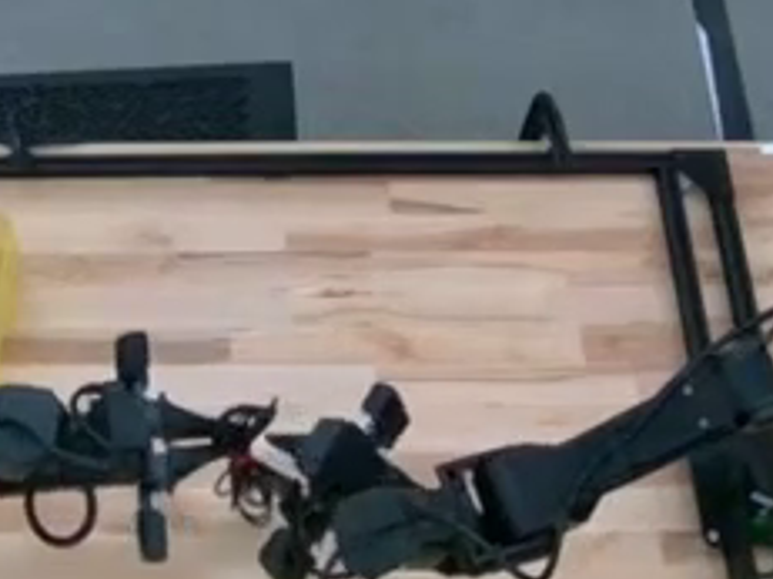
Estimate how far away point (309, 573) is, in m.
0.849
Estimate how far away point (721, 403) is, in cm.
67.6
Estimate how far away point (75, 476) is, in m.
0.847
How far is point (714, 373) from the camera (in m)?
0.681
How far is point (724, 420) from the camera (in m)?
0.673
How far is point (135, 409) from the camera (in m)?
0.812
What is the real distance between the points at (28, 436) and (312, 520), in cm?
23.9
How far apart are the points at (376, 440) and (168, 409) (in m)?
0.173
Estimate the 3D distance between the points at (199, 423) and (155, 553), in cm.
11.5
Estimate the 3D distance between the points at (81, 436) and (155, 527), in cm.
9.4
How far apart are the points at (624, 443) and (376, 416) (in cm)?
21.5
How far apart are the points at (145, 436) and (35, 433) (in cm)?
8.4
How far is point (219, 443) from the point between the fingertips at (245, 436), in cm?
2.7
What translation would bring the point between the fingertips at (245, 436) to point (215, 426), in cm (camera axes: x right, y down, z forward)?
-2.5, -1.0, -1.0
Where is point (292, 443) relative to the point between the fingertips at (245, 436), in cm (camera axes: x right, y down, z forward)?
4.0, 0.7, 1.0
